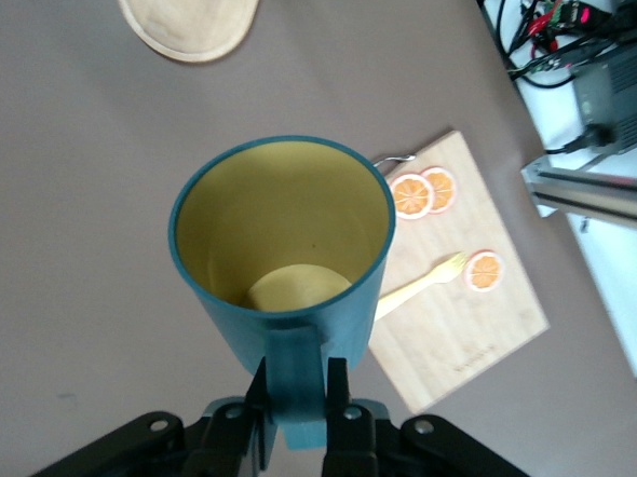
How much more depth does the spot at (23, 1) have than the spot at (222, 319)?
0.269m.
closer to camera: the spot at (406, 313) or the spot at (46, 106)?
The spot at (46, 106).
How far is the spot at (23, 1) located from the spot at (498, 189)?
0.571m.
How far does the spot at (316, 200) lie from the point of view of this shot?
0.203m.
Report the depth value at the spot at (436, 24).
0.487m.
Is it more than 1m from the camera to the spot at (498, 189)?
No.
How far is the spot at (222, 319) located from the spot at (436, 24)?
0.474m.
